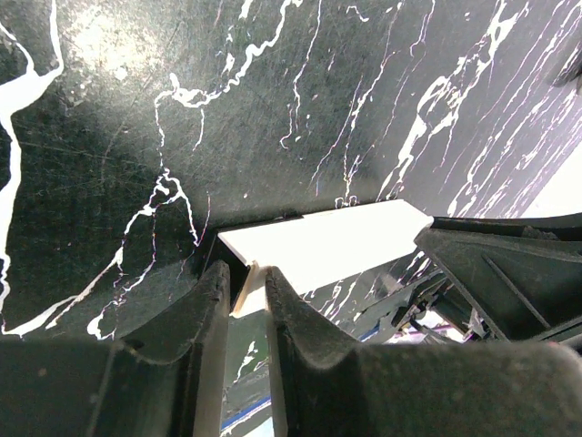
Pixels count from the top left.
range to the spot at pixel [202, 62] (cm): 10.4
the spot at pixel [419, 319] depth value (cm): 57.4
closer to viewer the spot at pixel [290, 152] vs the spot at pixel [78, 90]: spot at pixel [78, 90]
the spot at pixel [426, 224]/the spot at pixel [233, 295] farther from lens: spot at pixel [426, 224]
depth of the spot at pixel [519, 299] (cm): 23.0
